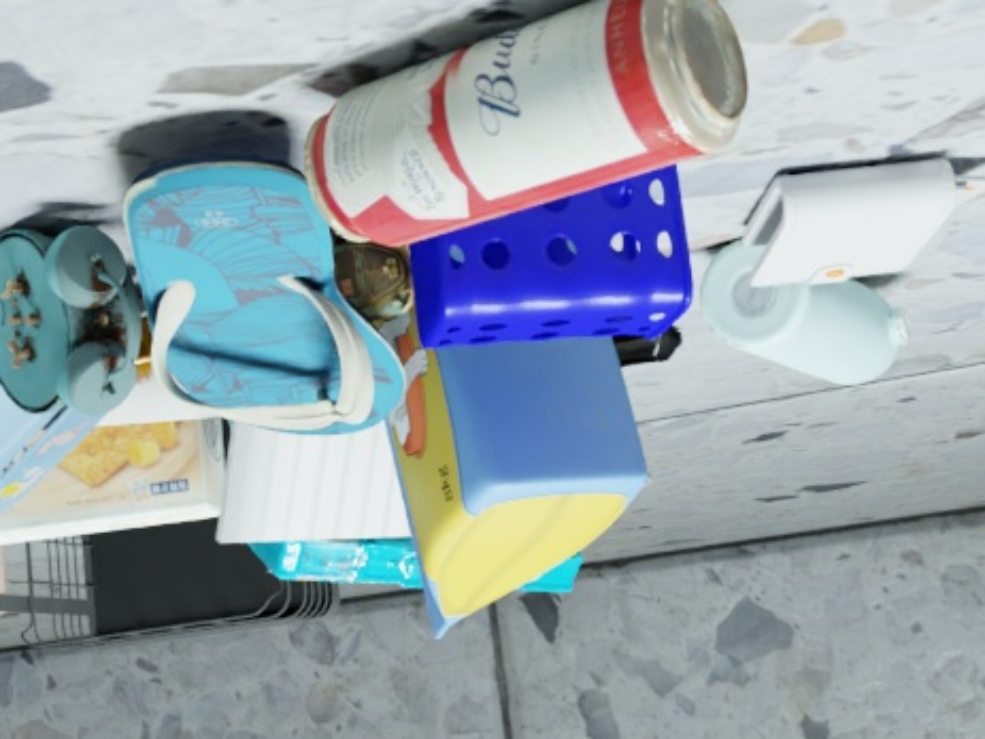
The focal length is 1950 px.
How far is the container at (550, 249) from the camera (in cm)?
90.4
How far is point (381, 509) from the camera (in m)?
1.281
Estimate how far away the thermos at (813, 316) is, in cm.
118.1
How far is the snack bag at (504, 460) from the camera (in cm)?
107.1
